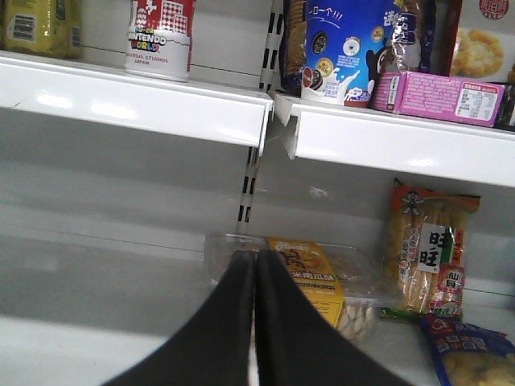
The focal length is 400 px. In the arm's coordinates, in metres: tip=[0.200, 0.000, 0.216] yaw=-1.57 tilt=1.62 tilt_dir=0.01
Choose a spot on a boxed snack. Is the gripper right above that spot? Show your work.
Boxed snack: pixel (428, 96)
Going straight down, the gripper lands: below the picture
Error right in the picture ~ 0.136 m
Error up in the picture ~ 0.225 m
Picture right, in the arm's axes = (cos(yaw), sin(yaw)) = (cos(-1.57), sin(-1.57)) = (0.001, -1.000)
Picture up, in the arm's axes = (-sin(yaw), cos(yaw)) = (1.000, 0.001)
Move = error right * picture right + error up * picture up = 0.136 * (0.001, -1.000) + 0.225 * (1.000, 0.001) = (0.225, -0.136) m
Target = tip + move = (0.200, 0.000) + (0.225, -0.136) = (0.425, -0.136) m
Distance to move = sqrt(0.225**2 + (-0.136)**2) = 0.263 m
Lined up (within 0.02 m)? 0.263 >= 0.02, so no
